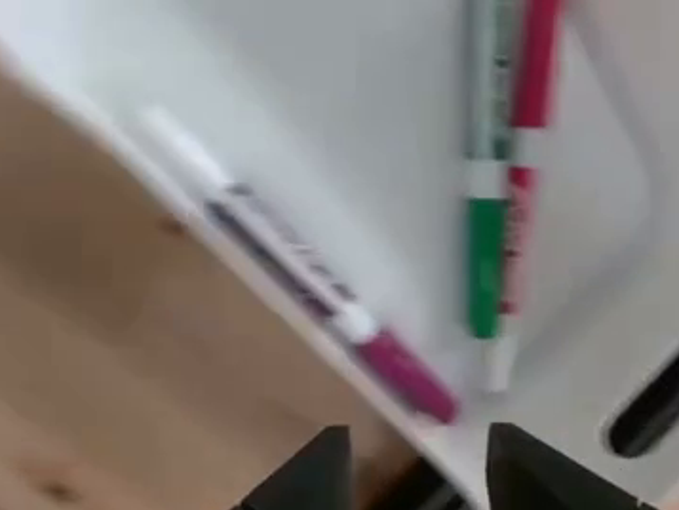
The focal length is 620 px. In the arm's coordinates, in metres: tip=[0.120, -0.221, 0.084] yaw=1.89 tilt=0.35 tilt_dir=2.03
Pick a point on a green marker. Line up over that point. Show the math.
Green marker: pixel (484, 141)
Going straight down, the gripper lands at: (294, 311)
Gap right in the picture ≈ 0.058 m
Gap up in the picture ≈ 0.052 m
Picture right, in the arm's axes = (cos(yaw), sin(yaw)) = (cos(1.89), sin(1.89)) = (-0.314, 0.949)
Picture up, in the arm's axes = (-sin(yaw), cos(yaw)) = (-0.949, -0.314)
Move = gap right × picture right + gap up × picture up = 0.058 × (-0.314, 0.949) + 0.052 × (-0.949, -0.314) = (-0.068, 0.039) m
Goal = tip + move = (0.120, -0.221) + (-0.068, 0.039) = (0.052, -0.182) m
Distance to move = √((-0.068)² + 0.039²) = 0.078 m
Lined up before the move (within 0.02 m)? 0.078 ≥ 0.02, so no
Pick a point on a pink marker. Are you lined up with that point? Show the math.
Pink marker: pixel (290, 257)
Going straight down, the gripper lands at: (294, 311)
Gap right in the picture ≈ -0.002 m
Gap up in the picture ≈ 0.019 m
Picture right, in the arm's axes = (cos(yaw), sin(yaw)) = (cos(1.89), sin(1.89)) = (-0.314, 0.949)
Picture up, in the arm's axes = (-sin(yaw), cos(yaw)) = (-0.949, -0.314)
Move = gap right × picture right + gap up × picture up = -0.002 × (-0.314, 0.949) + 0.019 × (-0.949, -0.314) = (-0.017, -0.008) m
Goal = tip + move = (0.120, -0.221) + (-0.017, -0.008) = (0.103, -0.229) m
Distance to move = √((-0.017)² + (-0.008)²) = 0.019 m
Lined up (within 0.02 m)? 0.019 < 0.02, so yes
